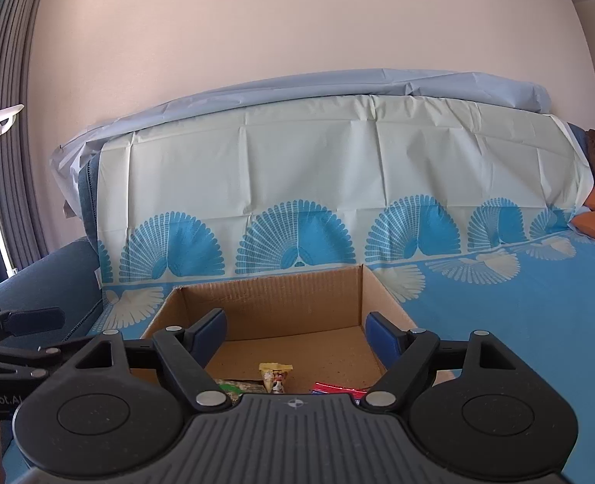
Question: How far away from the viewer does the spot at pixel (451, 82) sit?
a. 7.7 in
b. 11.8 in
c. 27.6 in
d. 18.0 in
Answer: c

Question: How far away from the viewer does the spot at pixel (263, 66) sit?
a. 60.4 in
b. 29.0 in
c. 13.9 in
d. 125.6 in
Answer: b

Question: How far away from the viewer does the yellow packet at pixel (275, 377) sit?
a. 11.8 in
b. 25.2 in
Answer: a

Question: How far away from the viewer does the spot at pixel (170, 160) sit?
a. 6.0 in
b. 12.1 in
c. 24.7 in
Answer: c

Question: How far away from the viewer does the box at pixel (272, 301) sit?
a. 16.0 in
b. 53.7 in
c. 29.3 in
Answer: a

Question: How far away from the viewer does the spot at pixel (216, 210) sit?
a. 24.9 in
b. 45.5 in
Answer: a

